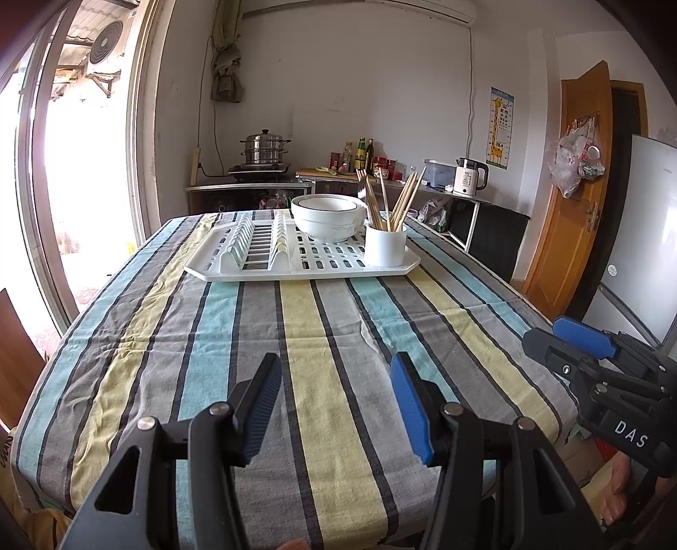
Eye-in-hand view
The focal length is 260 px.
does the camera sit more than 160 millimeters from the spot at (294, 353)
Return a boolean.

True

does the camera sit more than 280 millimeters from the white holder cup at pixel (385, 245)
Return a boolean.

True

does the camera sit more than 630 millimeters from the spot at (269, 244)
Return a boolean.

False

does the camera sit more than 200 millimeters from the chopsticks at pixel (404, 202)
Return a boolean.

True

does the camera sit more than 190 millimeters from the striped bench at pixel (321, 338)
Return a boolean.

True

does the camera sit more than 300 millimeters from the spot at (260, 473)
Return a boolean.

False

